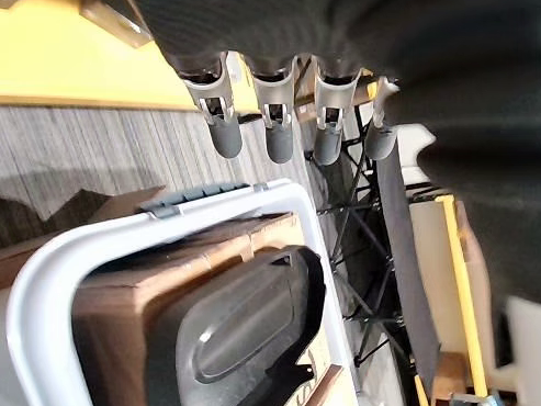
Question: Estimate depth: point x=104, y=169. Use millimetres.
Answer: 761

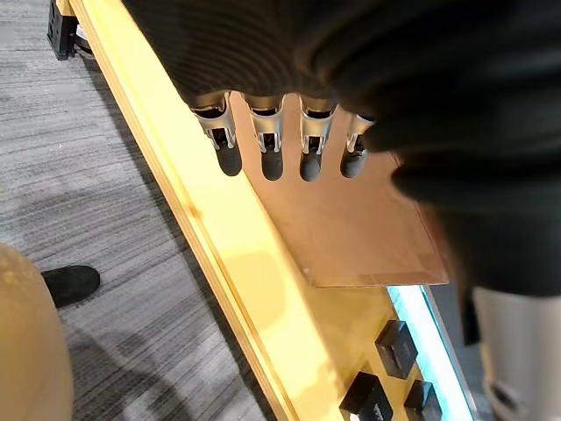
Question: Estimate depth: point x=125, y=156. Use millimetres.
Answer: 579

